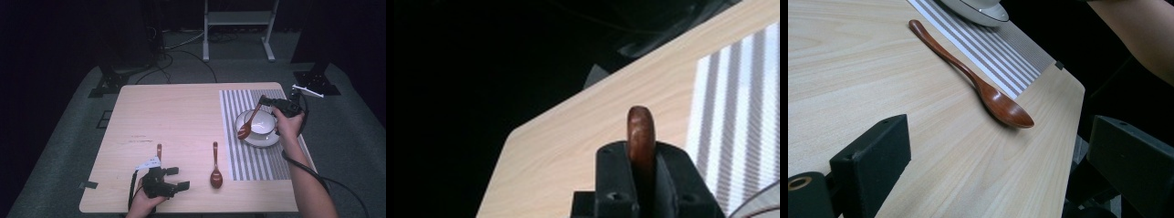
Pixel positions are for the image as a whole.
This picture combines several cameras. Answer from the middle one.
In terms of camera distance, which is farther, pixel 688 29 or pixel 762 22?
pixel 688 29

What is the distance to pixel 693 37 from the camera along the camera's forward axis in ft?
1.301

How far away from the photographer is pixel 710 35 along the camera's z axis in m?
0.374

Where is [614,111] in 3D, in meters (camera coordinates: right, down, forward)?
(0.034, 0.004, 0.452)

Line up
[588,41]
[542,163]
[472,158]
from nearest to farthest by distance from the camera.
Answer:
[542,163] → [472,158] → [588,41]

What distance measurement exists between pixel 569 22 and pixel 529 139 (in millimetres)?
932

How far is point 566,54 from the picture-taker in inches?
64.67

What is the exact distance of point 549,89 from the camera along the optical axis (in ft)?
5.123

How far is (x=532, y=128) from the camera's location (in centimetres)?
66.4

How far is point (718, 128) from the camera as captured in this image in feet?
0.977

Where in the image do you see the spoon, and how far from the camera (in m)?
(641, 139), 0.098 m

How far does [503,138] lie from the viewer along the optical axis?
1.393 m

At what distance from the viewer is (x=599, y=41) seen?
5.089 feet

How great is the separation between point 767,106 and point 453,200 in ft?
3.823

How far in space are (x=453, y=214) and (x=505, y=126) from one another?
369 millimetres

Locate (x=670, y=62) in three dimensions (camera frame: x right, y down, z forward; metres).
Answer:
(0.092, -0.051, 0.408)

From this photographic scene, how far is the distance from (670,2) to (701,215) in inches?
60.00

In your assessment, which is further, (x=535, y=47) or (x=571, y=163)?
(x=535, y=47)
